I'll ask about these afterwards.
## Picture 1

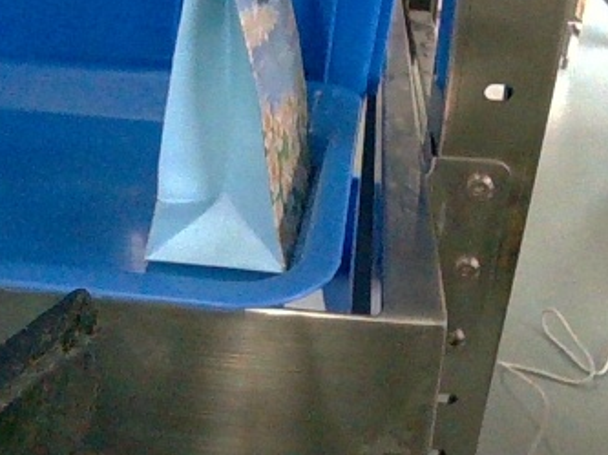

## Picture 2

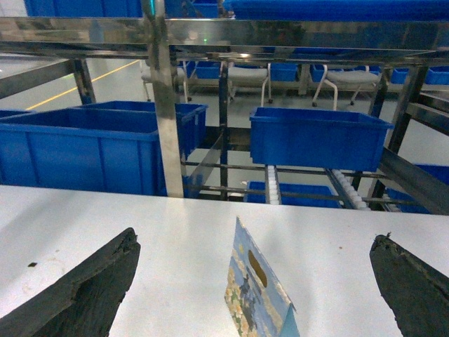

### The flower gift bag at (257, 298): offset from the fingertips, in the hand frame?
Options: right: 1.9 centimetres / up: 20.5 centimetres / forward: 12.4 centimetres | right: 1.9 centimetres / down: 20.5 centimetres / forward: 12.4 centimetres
right: 1.9 centimetres / down: 20.5 centimetres / forward: 12.4 centimetres

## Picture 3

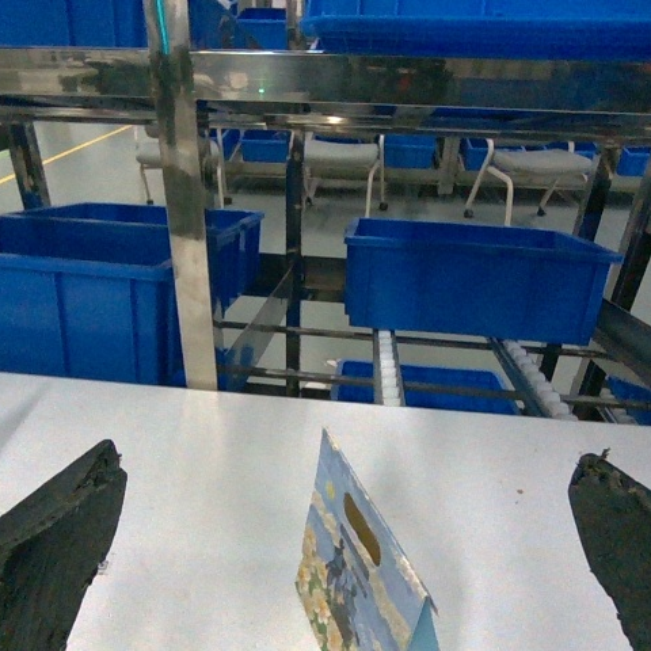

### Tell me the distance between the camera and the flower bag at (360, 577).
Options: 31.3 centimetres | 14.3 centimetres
31.3 centimetres

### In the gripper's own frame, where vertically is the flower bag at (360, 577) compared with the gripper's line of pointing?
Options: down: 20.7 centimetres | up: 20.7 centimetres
down: 20.7 centimetres

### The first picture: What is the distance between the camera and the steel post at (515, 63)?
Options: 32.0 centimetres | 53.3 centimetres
32.0 centimetres

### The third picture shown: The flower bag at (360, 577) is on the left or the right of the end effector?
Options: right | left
right

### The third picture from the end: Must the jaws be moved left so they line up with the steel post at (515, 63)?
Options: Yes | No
No

